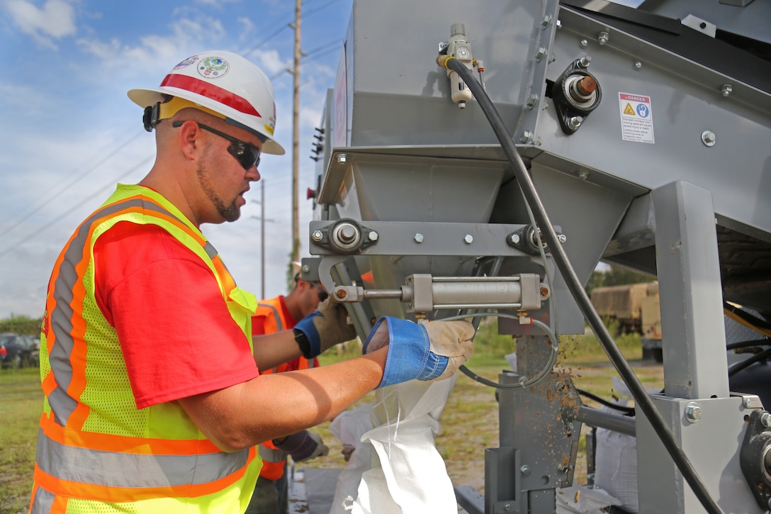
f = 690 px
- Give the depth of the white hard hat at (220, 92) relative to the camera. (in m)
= 1.28
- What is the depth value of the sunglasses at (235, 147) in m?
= 1.30
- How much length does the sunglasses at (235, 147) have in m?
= 0.17
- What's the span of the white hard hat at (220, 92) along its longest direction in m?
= 0.27
